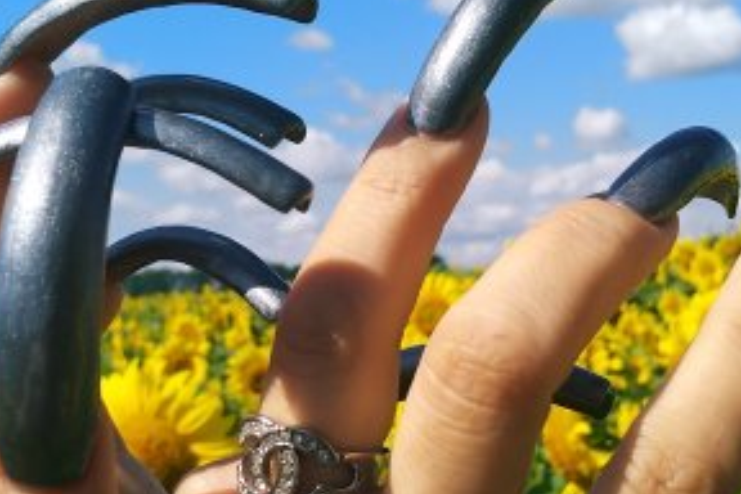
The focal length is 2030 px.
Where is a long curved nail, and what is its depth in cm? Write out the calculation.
Position in the image: (55, 279)
Edges: (29, 479), (81, 68)
Span in pixels = sqrt((81 - 29)^2 + (479 - 68)^2) = 414 px
Actual span ≈ 4.9 cm
Depth = focal length * actual span / span in pixels = 2030 * 4.9 / 414 = 24.0 cm
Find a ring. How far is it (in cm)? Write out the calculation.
Position in the image: (299, 469)
Edges: (237, 461), (379, 479)
Span in pixels = sqrt((379 - 237)^2 + (479 - 461)^2) = 143 px
Actual span ≈ 2.0 cm
Depth = focal length * actual span / span in pixels = 2030 * 2.0 / 143 = 28.4 cm
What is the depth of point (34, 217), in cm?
24.0
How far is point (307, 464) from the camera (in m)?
0.283
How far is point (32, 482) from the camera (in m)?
0.249
